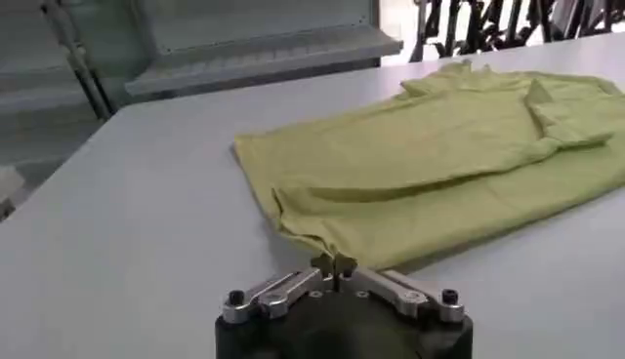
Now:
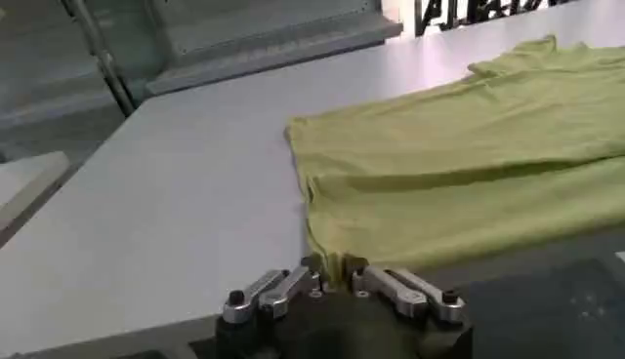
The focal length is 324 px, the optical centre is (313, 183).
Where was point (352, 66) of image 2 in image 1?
[358, 88]
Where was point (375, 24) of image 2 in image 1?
[373, 40]
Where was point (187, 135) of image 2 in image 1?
[169, 157]
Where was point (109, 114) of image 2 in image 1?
[80, 113]
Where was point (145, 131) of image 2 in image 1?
[118, 146]
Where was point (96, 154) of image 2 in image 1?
[55, 173]
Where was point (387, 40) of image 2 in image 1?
[382, 58]
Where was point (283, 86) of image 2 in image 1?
[282, 104]
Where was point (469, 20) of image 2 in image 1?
[468, 44]
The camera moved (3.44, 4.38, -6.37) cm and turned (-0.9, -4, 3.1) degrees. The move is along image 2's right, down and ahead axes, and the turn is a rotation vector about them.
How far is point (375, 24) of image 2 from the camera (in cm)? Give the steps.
In image 1: (373, 40)
Lens distortion: small
Without the rotation = (373, 40) rotated by (0.9, 4, -3.1) degrees = (389, 28)
Shift in x = 389 - 375 = 14 px
Pixels from centre = 389 - 313 = 76 px
Depth = (focal length · move right - pixels from centre · move ahead) / shift = (324 · 3.44 - 76 · (-6.37)) / 14 = (1114.56 - (-484.12)) / 14 = 1598.68 / 14 = 114.2 cm
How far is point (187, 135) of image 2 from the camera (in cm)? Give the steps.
In image 1: (169, 157)
Lens distortion: small
Without the rotation = (169, 157) rotated by (0.9, 4, -3.1) degrees = (194, 160)
Shift in y = 160 - 135 = 25 px
Pixels from centre = 160 - 183 = -23 px
Depth = (focal length · move down - pixels from centre · move ahead) / shift = (324 · 4.38 - (-23) · (-6.37)) / 25 = (1419.12 - 146.51) / 25 = 1272.61 / 25 = 50.9 cm
